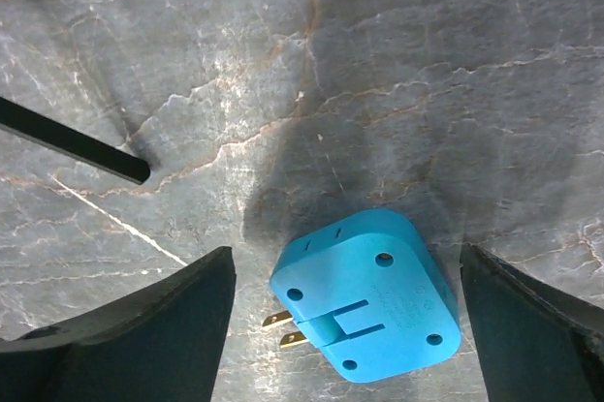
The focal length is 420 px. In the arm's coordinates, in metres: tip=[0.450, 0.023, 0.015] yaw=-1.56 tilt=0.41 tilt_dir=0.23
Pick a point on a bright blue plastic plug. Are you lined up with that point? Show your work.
Bright blue plastic plug: pixel (359, 284)
Going straight down, the gripper lands at: (348, 254)
Error right in the image ≈ 0.005 m
Error up in the image ≈ -0.005 m
Image right, in the arm's axes = (cos(yaw), sin(yaw)) = (cos(-1.56), sin(-1.56)) = (0.011, -1.000)
Image up, in the arm's axes = (-sin(yaw), cos(yaw)) = (1.000, 0.011)
Move = error right × image right + error up × image up = 0.005 × (0.011, -1.000) + (-0.005) × (1.000, 0.011) = (-0.005, -0.005) m
Goal = tip + move = (0.450, 0.023) + (-0.005, -0.005) = (0.445, 0.018) m
Distance to move = √((-0.005)² + (-0.005)²) = 0.007 m
Lined up (within 0.02 m)? 0.007 < 0.02, so yes
